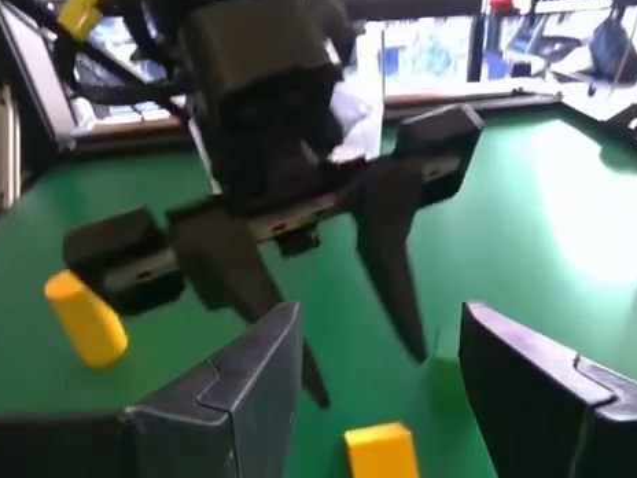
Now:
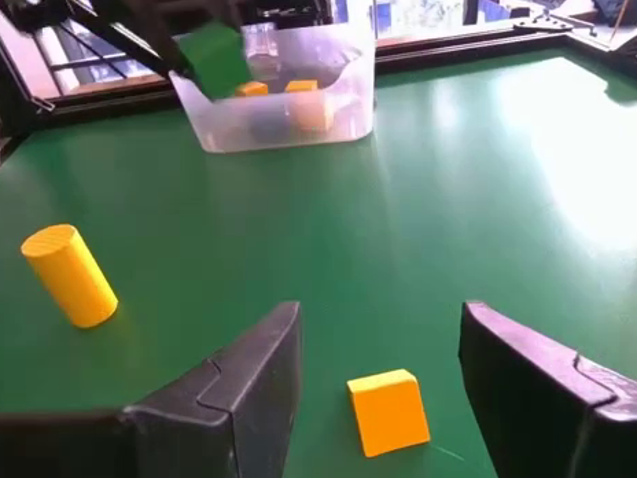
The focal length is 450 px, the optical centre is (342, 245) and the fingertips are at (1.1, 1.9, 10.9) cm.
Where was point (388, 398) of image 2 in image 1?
[383, 453]
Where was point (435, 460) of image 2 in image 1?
out of view
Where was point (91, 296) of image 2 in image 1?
[103, 338]
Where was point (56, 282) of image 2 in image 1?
[73, 323]
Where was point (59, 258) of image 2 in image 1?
[77, 300]
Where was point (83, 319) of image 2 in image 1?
[94, 359]
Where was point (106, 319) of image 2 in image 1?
[115, 361]
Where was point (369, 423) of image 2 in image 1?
[364, 477]
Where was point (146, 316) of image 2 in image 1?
[154, 360]
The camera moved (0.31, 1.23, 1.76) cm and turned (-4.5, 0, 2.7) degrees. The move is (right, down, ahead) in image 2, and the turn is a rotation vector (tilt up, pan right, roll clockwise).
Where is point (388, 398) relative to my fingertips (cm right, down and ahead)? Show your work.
Match in image 1: (383, 453)
Lens distortion: small, but the shift is too small to rely on once the turn is undone
Depth ≈ 20.3 cm
Right of the camera = (x - centre x) × depth / focal length = (388 - 342) × 20.3 / 450 = 2.1 cm
Down from the camera = (y - centre y) × depth / focal length = (398 - 245) × 20.3 / 450 = 6.9 cm
From the fingertips = (right, down, depth) - fingertips = (2.1, 6.9, 20.3) - (1.1, 1.9, 10.9) = (1.0, 5.0, 9.4) cm
Between the fingers? no
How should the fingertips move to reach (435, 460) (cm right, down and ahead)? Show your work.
Match in image 1: out of view, so can't triangulate
Depth ≈ 19.7 cm
Right of the camera = (x - centre x) × depth / focal length = (435 - 342) × 19.7 / 450 = 4.1 cm
Down from the camera = (y - centre y) × depth / focal length = (460 - 245) × 19.7 / 450 = 9.4 cm
From the fingertips = (right, down, depth) - fingertips = (4.1, 9.4, 19.7) - (1.1, 1.9, 10.9) = (3.0, 7.5, 8.8) cm
Between the fingers? no
